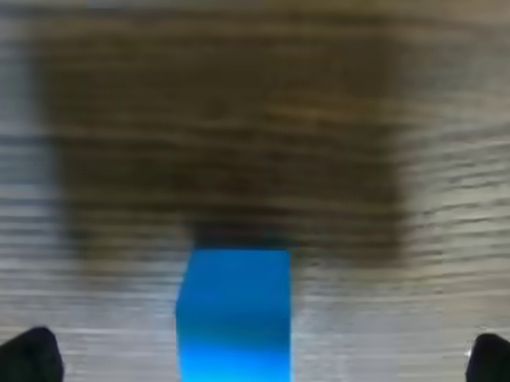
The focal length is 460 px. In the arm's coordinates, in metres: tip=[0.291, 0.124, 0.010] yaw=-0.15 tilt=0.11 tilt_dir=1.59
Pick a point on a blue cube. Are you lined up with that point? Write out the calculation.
Blue cube: at (234, 323)
Spot straight below the gripper: (264, 349)
Gap right in the picture ≈ -0.006 m
Gap up in the picture ≈ 0.006 m
Picture right, in the arm's axes = (cos(yaw), sin(yaw)) = (cos(-0.15), sin(-0.15)) = (0.989, -0.149)
Picture up, in the arm's axes = (-sin(yaw), cos(yaw)) = (0.149, 0.989)
Move = gap right × picture right + gap up × picture up = -0.006 × (0.989, -0.149) + 0.006 × (0.149, 0.989) = (-0.005, 0.007) m
Target = tip + move = (0.291, 0.124) + (-0.005, 0.007) = (0.286, 0.131) m
Distance to move = √((-0.005)² + 0.007²) = 0.009 m
Lined up (within 0.02 m)? 0.009 < 0.02, so yes
